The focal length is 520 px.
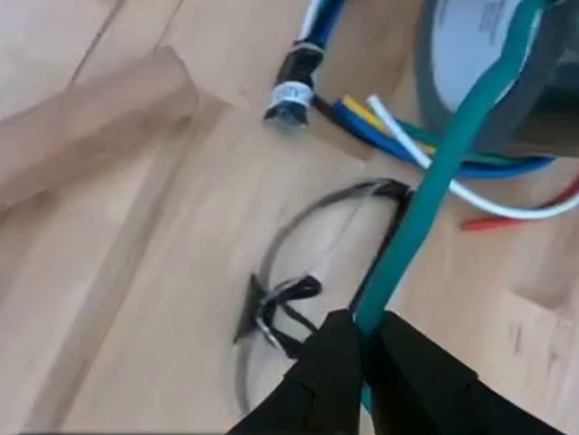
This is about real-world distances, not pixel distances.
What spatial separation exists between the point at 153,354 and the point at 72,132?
0.09 meters

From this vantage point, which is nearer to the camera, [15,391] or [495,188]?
[15,391]

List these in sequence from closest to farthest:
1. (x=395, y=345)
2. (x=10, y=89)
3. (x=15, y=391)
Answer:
(x=395, y=345) < (x=15, y=391) < (x=10, y=89)

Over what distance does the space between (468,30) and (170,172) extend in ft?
0.50

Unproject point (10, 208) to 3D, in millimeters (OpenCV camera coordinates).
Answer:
(-107, -3, 200)

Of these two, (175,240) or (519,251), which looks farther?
(519,251)

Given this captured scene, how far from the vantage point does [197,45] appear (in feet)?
0.76

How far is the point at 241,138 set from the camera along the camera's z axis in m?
0.23

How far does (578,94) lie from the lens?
178mm

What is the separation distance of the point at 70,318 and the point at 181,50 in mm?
122

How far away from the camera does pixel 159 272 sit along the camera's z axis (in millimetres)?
209

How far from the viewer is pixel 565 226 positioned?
0.27 metres

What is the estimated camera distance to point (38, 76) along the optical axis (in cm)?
21.3

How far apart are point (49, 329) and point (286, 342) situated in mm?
92

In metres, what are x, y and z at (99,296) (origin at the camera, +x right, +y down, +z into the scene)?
(-0.075, 0.031, 0.202)

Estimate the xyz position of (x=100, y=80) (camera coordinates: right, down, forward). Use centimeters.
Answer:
(-7.0, -5.1, 19.5)

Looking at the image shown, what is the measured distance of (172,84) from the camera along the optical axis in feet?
0.65

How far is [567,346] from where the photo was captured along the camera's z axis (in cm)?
25.1

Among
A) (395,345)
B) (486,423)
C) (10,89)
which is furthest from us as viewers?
(10,89)

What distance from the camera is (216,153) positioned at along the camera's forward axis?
225 millimetres

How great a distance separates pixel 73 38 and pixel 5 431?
156 mm

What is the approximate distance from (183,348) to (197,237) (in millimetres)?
46
